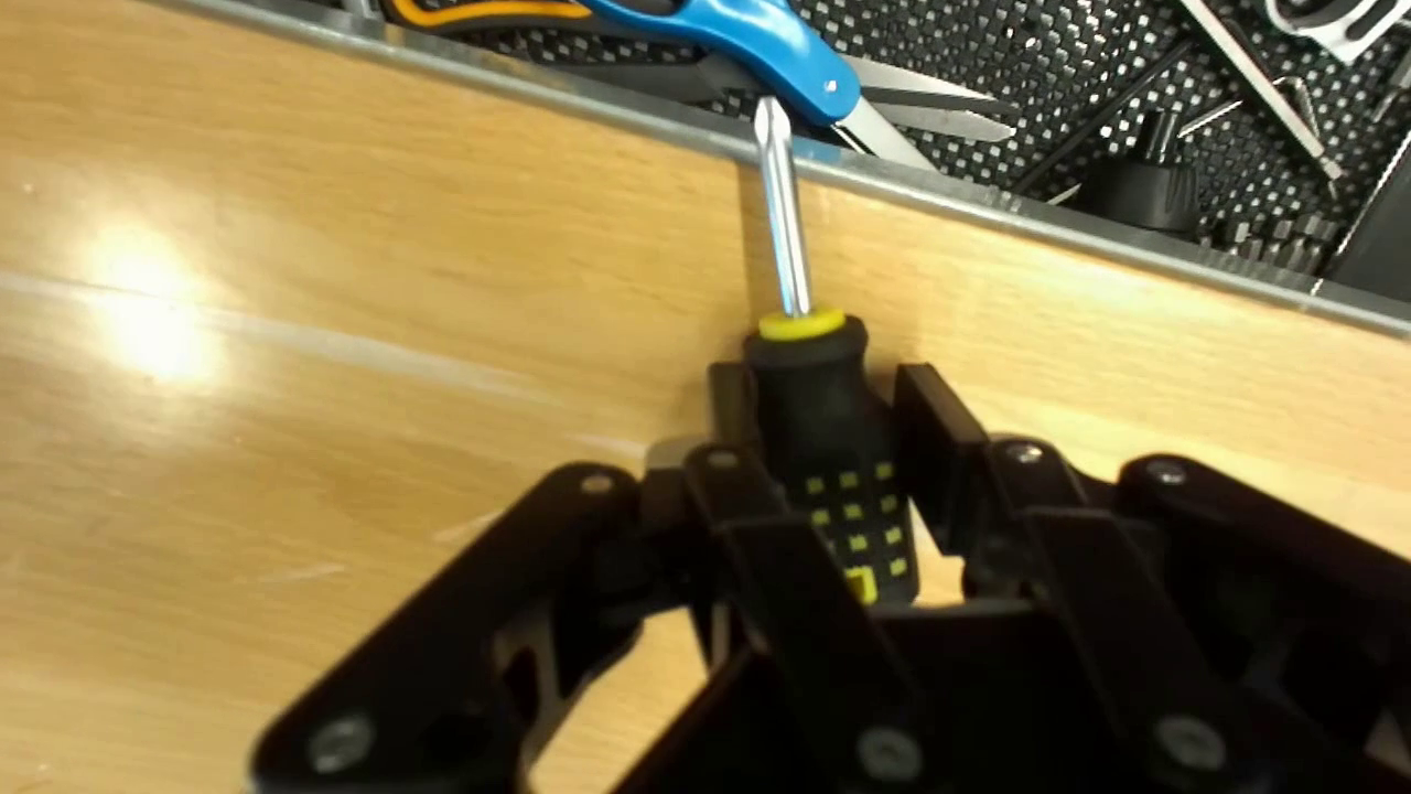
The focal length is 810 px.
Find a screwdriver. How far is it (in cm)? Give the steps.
Location: (820, 415)
Opposite edges: (748, 366), (866, 343)
Size in pixels = √((866 − 748)² + (366 − 343)²) = 120 px
True size ≈ 2.2 cm
Depth = focal length × true size / size in pixels = 810 × 2.2 / 120 = 14.9 cm
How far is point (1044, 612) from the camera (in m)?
0.089
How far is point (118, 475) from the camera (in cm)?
17.8
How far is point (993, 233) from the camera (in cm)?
15.2
